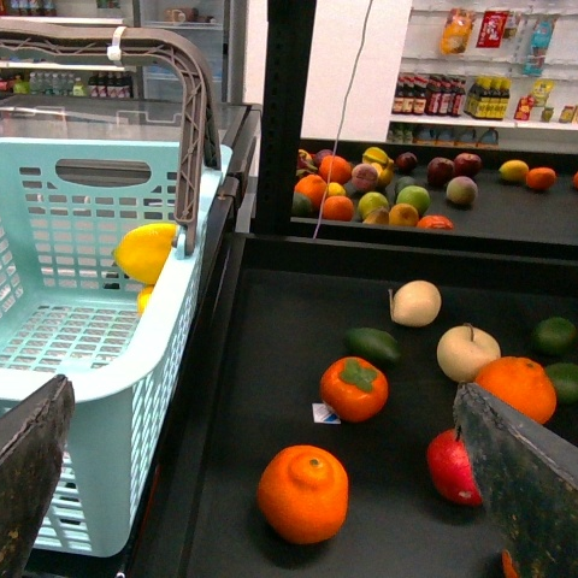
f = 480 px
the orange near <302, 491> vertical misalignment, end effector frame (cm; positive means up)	-31.1
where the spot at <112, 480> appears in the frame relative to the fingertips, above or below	below
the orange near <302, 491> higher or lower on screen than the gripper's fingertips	lower
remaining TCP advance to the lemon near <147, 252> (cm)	35.8
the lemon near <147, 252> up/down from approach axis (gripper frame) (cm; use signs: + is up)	-13.4
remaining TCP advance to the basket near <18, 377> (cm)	6.5
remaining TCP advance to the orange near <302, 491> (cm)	21.5
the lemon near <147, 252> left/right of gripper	left
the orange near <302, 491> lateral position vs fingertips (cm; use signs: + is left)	-6.8
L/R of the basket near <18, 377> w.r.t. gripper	left
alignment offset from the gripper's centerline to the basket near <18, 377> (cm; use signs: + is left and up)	(8.6, -5.0)
